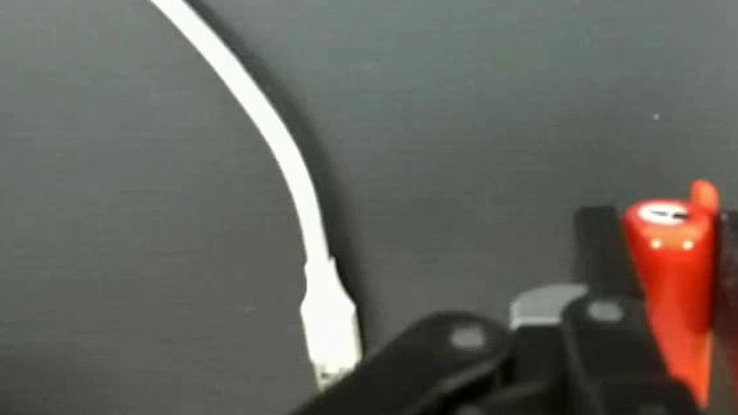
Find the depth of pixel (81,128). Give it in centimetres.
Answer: 24.3 centimetres
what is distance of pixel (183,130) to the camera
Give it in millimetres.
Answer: 239 millimetres
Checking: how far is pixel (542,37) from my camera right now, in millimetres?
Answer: 217 millimetres
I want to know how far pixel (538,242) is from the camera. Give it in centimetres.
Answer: 23.6 centimetres
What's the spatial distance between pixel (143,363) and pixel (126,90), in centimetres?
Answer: 7.4 centimetres
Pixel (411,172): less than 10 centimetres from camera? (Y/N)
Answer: N
